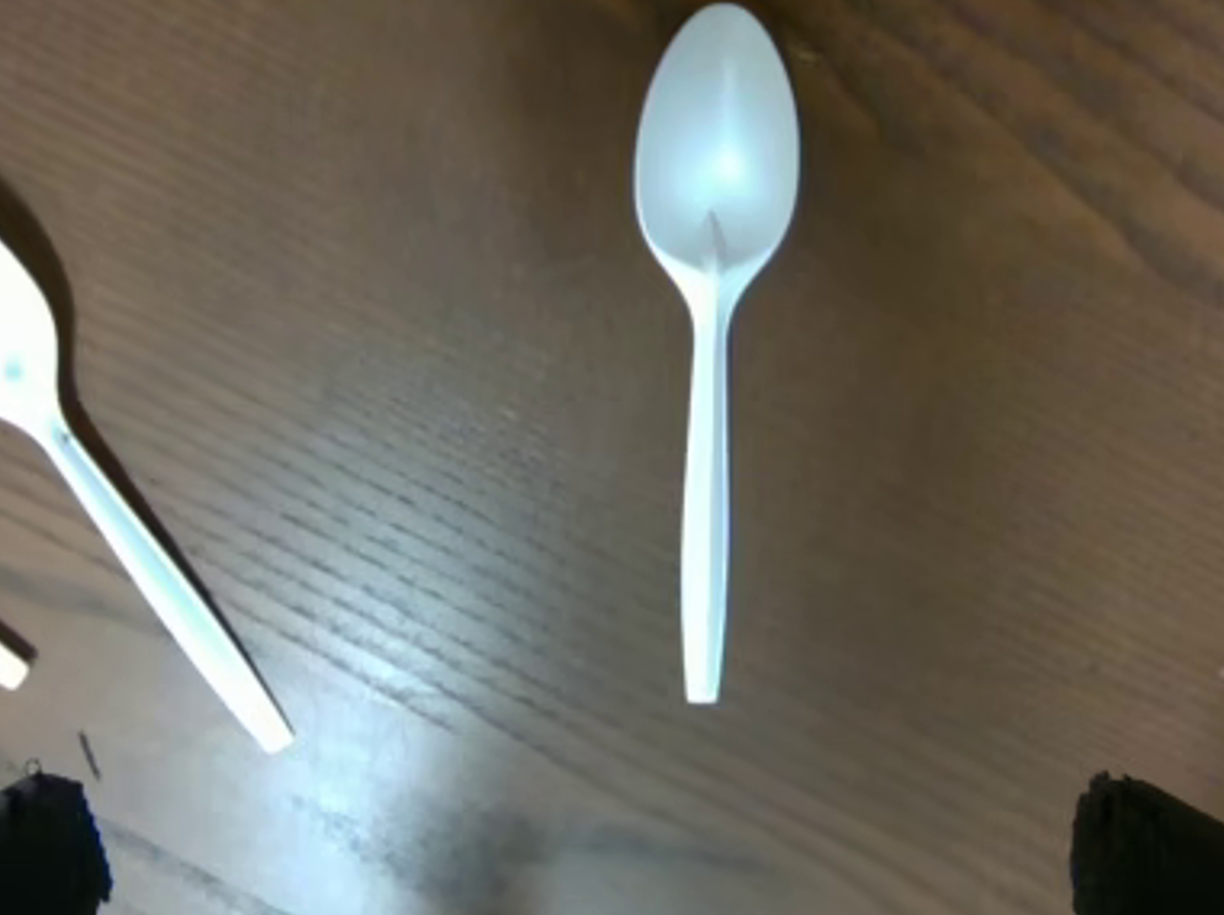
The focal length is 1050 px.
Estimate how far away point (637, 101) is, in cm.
24.7
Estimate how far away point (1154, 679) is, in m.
0.275
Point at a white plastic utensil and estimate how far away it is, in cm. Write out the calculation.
Position in the image: (718, 130)
Edges: (718, 4), (718, 695)
Apparent size = 695 - 4 = 691 px
Real size ~ 16.8 cm
Distance from the camera = focal length * real size / apparent size = 1050 * 16.8 / 691 = 25.5 cm
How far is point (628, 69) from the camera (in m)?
0.245
